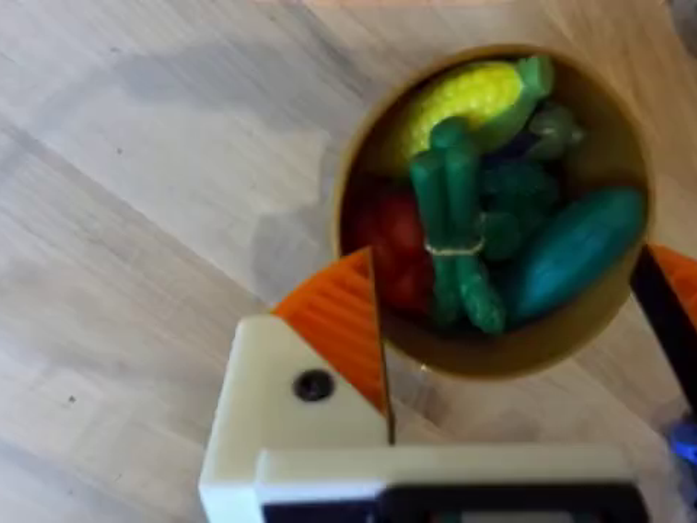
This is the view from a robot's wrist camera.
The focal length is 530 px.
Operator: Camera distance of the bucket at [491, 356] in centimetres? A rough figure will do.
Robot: 25
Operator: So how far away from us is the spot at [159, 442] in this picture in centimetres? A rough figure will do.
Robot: 30
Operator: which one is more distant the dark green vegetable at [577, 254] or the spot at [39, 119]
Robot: spot at [39, 119]
